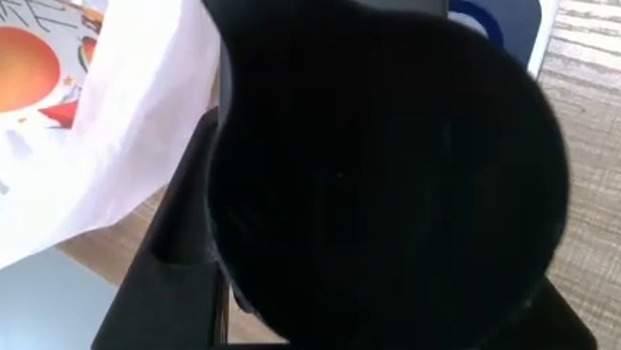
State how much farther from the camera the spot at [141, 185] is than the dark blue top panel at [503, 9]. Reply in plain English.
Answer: The depth of the spot at [141, 185] exceeds that of the dark blue top panel at [503, 9] by 1.5 in.
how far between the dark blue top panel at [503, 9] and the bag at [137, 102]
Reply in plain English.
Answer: The direct distance between the dark blue top panel at [503, 9] and the bag at [137, 102] works out to 6.2 in.
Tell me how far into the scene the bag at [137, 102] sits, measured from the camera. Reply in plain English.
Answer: From where the picture was taken, the bag at [137, 102] is about 7.6 in away.
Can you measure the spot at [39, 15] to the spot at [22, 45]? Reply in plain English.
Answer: The actual distance between the spot at [39, 15] and the spot at [22, 45] is close to 0.9 in.
